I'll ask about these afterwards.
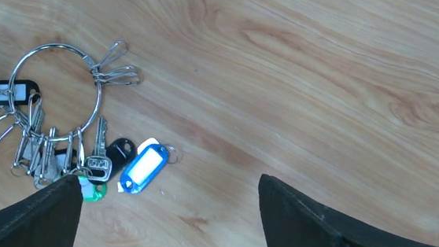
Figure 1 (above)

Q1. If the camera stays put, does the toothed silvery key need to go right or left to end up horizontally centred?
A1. right

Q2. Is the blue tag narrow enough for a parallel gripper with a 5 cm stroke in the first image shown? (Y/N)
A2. Y

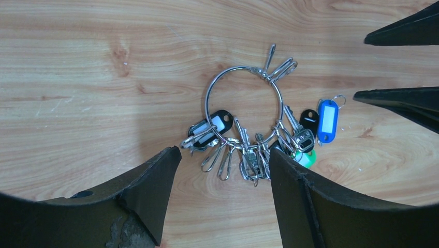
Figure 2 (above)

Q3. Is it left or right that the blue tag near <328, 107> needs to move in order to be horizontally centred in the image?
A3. left

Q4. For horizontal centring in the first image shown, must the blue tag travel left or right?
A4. right

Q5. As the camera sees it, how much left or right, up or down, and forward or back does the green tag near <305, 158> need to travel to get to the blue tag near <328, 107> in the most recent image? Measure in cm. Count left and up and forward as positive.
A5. (-2.8, +5.5, +0.8)

